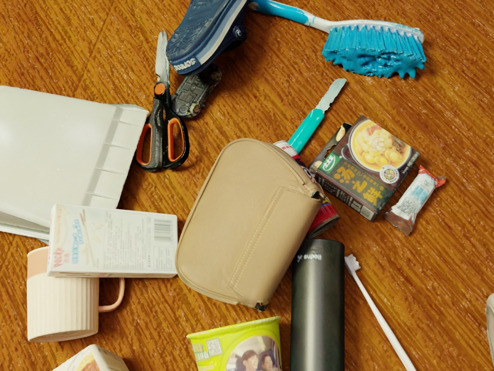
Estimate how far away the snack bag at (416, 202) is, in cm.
65.8
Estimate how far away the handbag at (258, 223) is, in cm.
59.6
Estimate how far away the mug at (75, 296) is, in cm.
60.6
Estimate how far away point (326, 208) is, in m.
0.623
